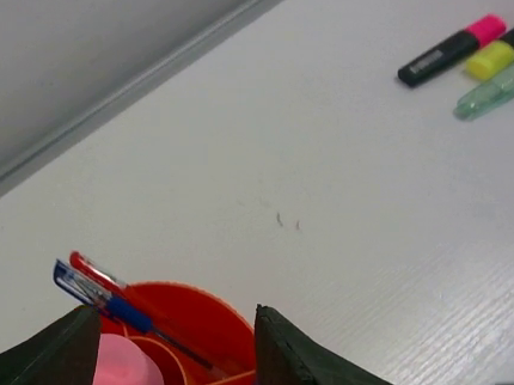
**Question:** With fake shallow focus locked on the nearest part of the scene, which of the blue pen located at (67, 279) or the yellow-ended highlighter located at (484, 63) would look crisper?
**Answer:** The blue pen.

**Question:** Between the blue pen located at (67, 279) and the image centre, which has the larger pixel x-coordinate, the object or the centre?
**Answer:** The centre.

**Question:** If the yellow-ended highlighter located at (484, 63) is dragged toward the blue pen located at (67, 279), which side of the yellow-ended highlighter located at (484, 63) trails, right or left?
**Answer:** Right.

**Question:** If a lamp at the camera lit two equally pale objects, which would get more light, the yellow-ended highlighter located at (484, 63) or the blue pen located at (67, 279)?
**Answer:** The blue pen.

**Question:** Scrolling through this picture from its lower end, which of the blue pen located at (67, 279) or the yellow-ended highlighter located at (484, 63) do you come across first?
**Answer:** The blue pen.

